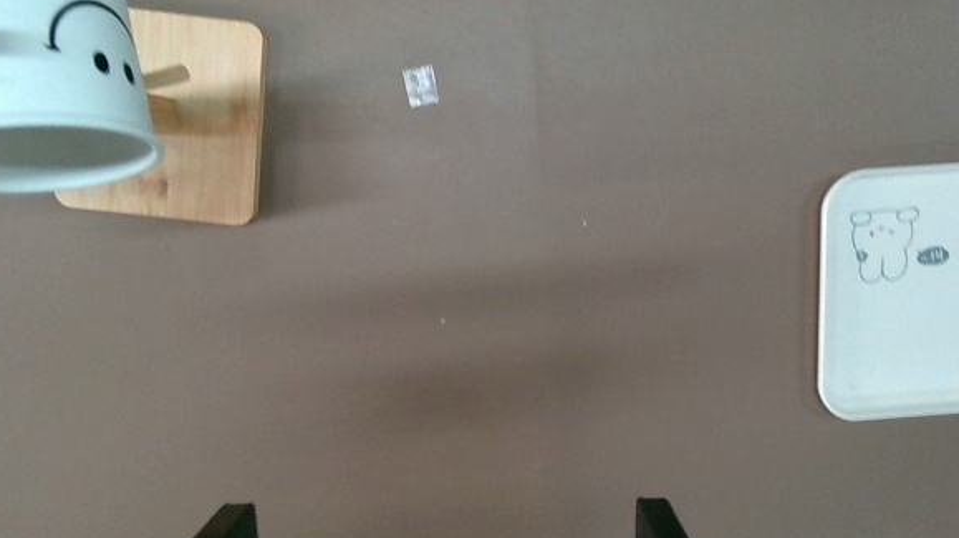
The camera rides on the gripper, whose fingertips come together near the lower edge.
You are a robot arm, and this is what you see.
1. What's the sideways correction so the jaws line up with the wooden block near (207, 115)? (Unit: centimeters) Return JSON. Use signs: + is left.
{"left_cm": 21.6}
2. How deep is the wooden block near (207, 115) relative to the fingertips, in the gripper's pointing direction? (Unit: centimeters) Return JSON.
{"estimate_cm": 36.1}
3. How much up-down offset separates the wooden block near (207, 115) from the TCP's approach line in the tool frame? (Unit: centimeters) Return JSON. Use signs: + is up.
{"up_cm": 15.7}
